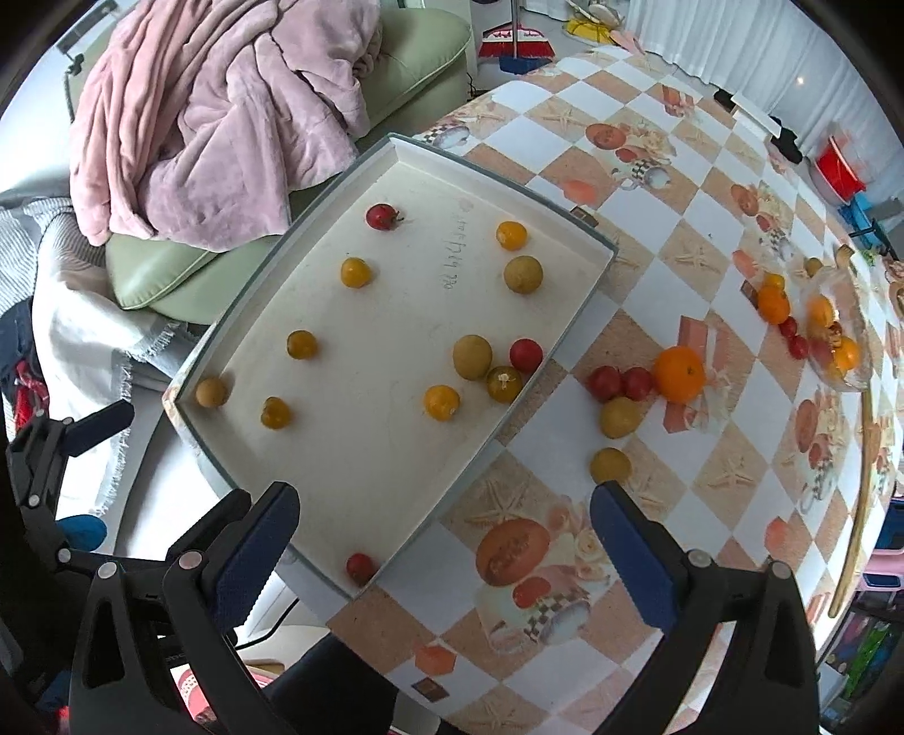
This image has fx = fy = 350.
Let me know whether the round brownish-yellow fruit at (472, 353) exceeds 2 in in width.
no

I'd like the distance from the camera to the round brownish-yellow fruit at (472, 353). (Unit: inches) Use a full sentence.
The depth of the round brownish-yellow fruit at (472, 353) is 8.2 in.

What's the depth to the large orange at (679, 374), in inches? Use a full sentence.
The distance from the camera to the large orange at (679, 374) is 7.4 in.

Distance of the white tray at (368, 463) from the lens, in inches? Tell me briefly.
The depth of the white tray at (368, 463) is 8.9 in.

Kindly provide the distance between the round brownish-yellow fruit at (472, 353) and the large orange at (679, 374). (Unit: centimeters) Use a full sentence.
The estimated distance from the large orange at (679, 374) to the round brownish-yellow fruit at (472, 353) is 13.7 cm.

